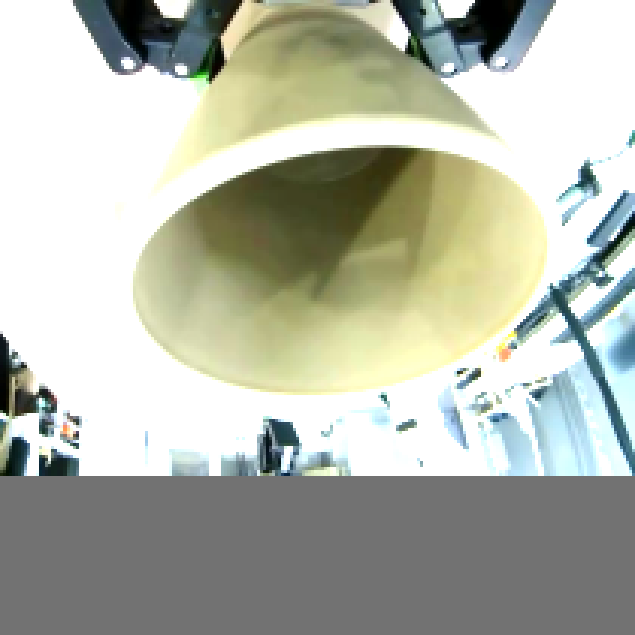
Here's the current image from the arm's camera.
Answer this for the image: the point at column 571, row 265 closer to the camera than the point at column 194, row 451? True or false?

True

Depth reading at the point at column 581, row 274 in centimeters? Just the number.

59

